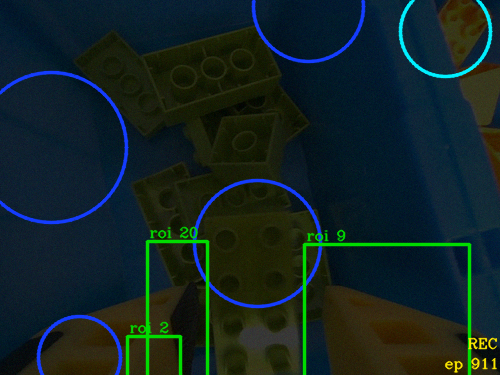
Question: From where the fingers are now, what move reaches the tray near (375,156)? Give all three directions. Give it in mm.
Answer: Right: 45 mm; up: 32 mm; forward: 43 mm.

